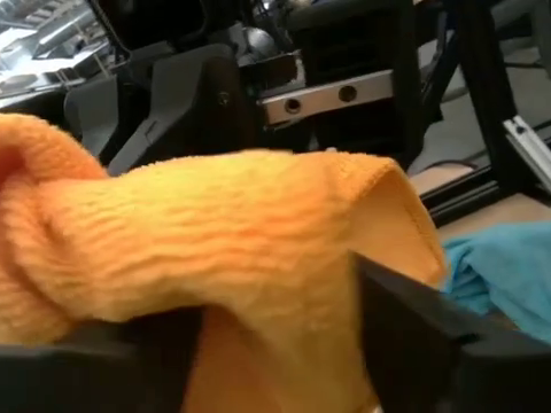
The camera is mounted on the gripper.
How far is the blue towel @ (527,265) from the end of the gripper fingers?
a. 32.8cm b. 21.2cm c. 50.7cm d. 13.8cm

a.

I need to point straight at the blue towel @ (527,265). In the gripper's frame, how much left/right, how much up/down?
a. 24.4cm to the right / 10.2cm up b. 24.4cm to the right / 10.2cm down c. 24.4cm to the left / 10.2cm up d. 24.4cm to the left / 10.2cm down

b.

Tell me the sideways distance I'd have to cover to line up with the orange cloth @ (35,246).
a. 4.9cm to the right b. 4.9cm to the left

b.

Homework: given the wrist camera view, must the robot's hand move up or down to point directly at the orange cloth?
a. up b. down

a.

